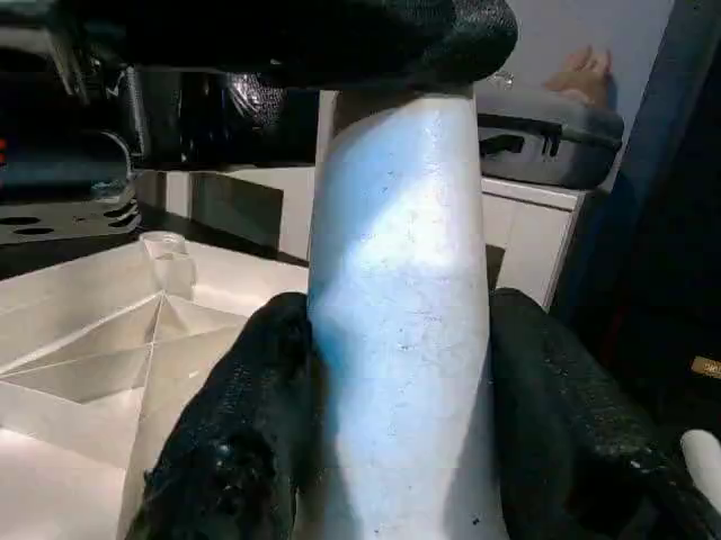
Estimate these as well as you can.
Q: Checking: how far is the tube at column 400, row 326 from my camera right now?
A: 8.9 centimetres
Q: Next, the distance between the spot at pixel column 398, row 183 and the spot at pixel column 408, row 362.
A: 3.9 centimetres
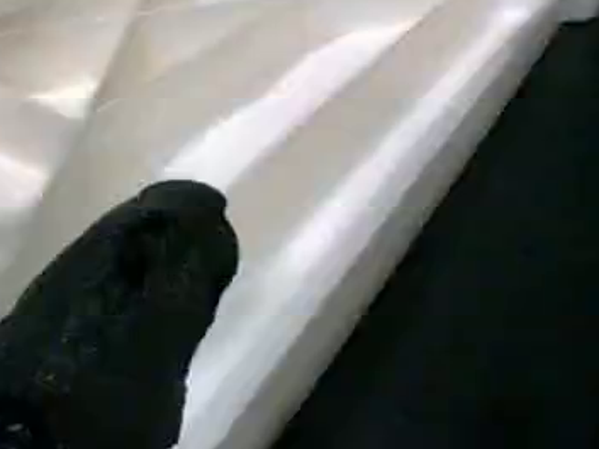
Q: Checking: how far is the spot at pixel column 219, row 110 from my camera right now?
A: 37.2 centimetres
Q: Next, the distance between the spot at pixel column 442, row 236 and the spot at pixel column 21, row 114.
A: 20.5 centimetres
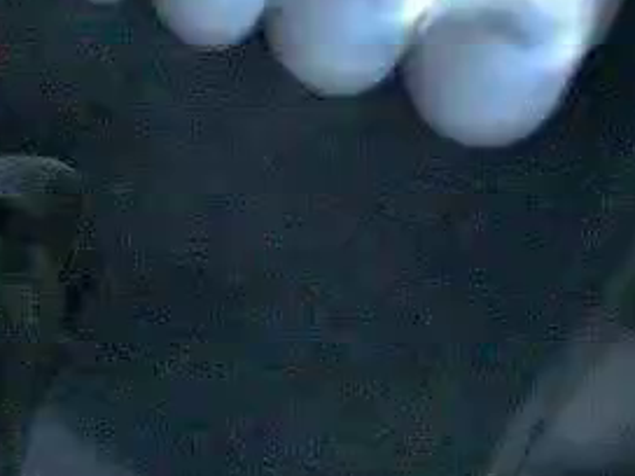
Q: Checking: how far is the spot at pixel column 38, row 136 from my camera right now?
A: 28.0 centimetres
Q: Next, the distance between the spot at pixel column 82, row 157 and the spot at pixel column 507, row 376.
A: 13.8 centimetres
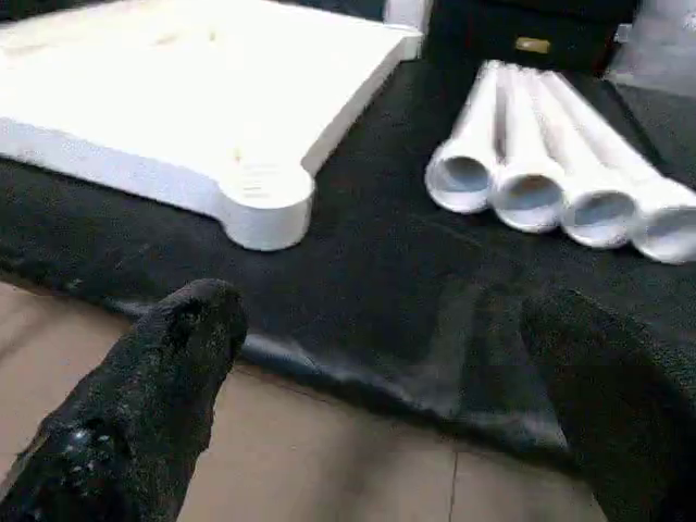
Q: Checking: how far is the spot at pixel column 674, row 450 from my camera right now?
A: 6.2 centimetres
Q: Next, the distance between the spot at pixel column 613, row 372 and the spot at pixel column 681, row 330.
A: 33.4 centimetres
